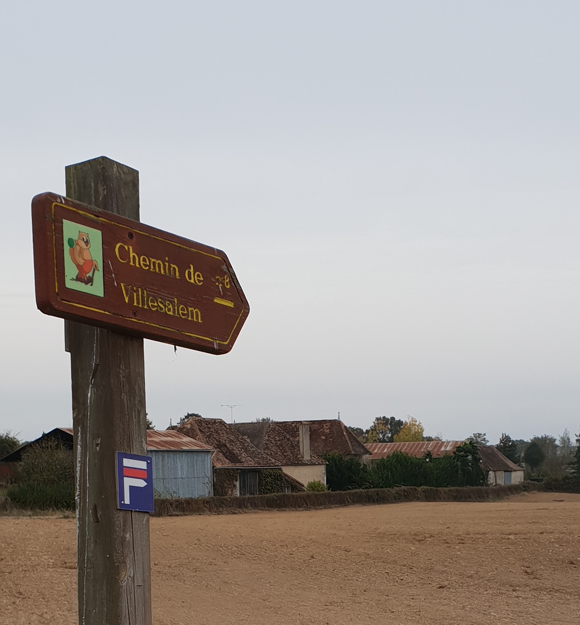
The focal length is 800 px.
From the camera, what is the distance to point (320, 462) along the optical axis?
5100 cm

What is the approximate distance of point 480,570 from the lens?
16.9m

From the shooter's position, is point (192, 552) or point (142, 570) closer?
point (142, 570)

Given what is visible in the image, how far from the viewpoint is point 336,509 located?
3856cm

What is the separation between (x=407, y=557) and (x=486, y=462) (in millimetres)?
54539

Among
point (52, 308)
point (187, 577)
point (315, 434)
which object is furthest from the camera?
point (315, 434)

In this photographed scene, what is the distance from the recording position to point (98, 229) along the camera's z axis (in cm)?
286

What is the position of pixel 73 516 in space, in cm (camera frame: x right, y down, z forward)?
(-699, 657, 2594)

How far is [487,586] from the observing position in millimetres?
15516

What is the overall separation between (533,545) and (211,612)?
9443 millimetres

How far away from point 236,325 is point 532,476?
81.1m

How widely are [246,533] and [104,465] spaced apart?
20.4 meters

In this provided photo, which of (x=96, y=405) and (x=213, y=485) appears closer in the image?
(x=96, y=405)

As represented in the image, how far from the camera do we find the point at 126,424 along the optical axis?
2.95 meters

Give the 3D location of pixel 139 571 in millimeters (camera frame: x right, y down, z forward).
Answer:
(-549, 943, 2926)

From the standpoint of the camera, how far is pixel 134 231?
3004 mm

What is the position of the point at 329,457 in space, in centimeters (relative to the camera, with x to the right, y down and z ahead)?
(255, 936, 5197)

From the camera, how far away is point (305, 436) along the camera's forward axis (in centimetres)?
5291

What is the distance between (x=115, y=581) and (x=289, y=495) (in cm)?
3611

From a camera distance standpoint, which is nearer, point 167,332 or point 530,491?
point 167,332

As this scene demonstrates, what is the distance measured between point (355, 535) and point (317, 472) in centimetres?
2864

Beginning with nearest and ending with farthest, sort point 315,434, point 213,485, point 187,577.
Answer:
point 187,577
point 213,485
point 315,434

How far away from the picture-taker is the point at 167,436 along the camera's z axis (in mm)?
40188
